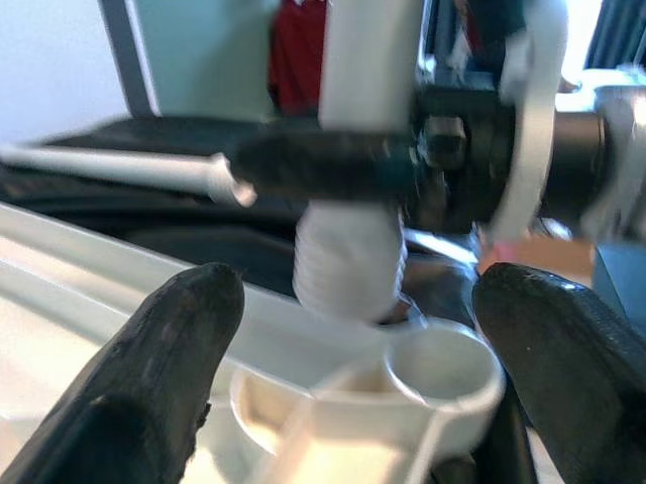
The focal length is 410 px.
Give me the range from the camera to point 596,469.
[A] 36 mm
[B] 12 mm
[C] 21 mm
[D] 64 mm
[D]
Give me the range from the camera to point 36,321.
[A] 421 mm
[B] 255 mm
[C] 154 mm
[B]
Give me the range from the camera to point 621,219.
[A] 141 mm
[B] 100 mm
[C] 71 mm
[A]
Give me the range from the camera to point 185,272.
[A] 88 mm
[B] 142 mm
[A]
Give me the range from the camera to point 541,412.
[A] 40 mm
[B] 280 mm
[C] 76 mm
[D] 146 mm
[C]
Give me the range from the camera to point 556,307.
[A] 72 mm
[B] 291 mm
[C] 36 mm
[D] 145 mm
[A]
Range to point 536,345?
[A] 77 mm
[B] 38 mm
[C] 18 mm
[A]
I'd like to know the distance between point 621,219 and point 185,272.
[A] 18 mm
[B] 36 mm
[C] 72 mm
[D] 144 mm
[D]
